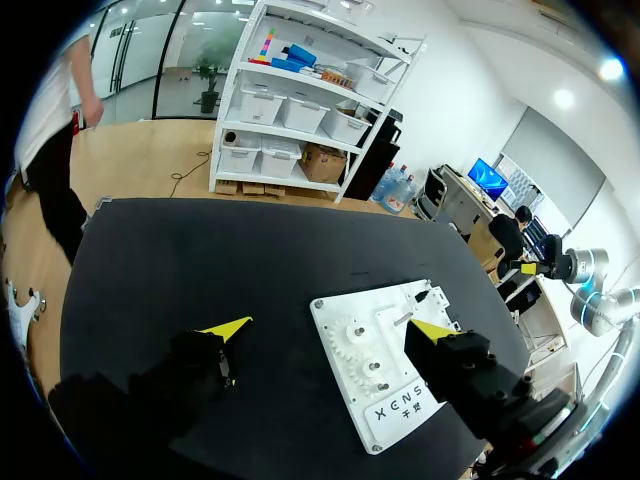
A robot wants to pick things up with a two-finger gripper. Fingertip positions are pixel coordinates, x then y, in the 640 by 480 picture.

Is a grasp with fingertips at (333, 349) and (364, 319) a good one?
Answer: Yes

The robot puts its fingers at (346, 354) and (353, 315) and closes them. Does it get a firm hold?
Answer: Yes

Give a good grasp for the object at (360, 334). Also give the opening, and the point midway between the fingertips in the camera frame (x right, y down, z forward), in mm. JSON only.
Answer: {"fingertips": [[344, 313], [355, 356]], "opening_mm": 65, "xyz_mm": [28, 123, 269]}

